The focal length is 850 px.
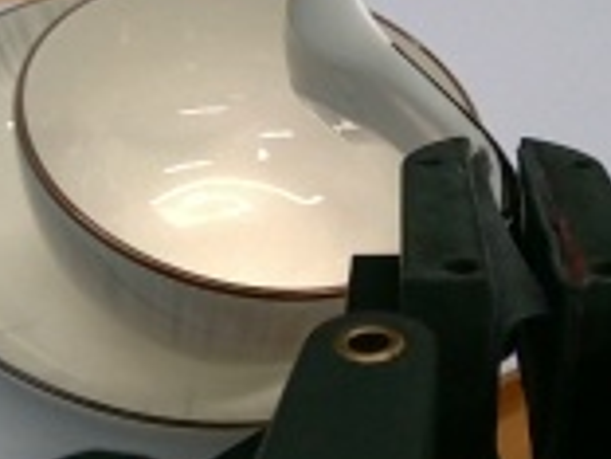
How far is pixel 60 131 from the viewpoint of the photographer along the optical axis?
21.9cm

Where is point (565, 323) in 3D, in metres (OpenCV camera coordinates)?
(0.024, 0.009, 0.075)

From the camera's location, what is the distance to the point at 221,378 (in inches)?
8.28

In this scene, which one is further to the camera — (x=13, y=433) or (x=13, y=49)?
(x=13, y=49)

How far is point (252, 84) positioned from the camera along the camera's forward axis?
0.828 feet

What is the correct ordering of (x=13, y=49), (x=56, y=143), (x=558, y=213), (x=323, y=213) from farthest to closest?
(x=13, y=49), (x=323, y=213), (x=56, y=143), (x=558, y=213)

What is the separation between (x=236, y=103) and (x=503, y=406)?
0.384 ft

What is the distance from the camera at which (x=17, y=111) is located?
193 mm

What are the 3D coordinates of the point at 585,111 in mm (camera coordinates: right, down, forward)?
(125, -52, 365)

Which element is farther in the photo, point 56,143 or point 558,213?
point 56,143

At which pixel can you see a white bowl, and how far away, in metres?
[178, 143], 0.248 metres

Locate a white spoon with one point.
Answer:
[350,37]

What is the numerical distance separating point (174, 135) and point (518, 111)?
0.167 m

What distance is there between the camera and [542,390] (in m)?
0.081

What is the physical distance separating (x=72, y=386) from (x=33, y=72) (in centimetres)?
7.3

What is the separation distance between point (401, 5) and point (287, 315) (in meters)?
0.247

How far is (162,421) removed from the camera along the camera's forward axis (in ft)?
0.649

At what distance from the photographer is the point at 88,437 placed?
0.225m

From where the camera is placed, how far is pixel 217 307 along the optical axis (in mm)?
179
